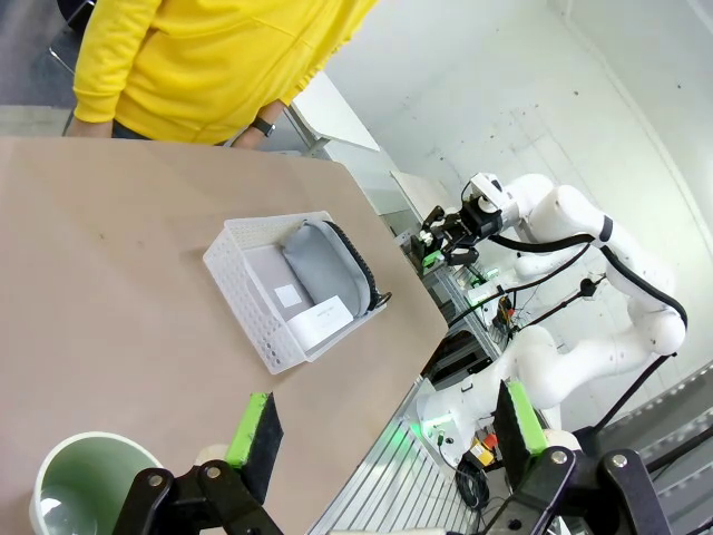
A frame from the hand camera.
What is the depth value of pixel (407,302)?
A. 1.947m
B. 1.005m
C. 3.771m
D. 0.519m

B

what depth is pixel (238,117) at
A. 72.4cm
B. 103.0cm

A

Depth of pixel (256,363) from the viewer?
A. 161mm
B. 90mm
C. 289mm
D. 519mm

D

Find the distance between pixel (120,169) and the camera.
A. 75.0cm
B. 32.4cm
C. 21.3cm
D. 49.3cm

D

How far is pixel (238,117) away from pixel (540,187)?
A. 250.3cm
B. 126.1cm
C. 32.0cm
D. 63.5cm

D

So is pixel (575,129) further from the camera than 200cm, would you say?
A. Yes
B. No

A

